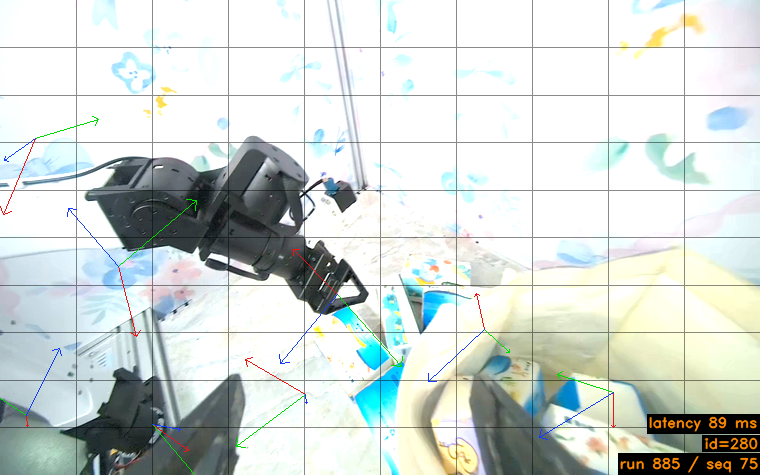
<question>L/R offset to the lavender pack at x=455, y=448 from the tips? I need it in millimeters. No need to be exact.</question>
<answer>right: 81</answer>
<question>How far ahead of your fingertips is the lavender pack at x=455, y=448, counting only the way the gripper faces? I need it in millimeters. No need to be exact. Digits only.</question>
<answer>71</answer>
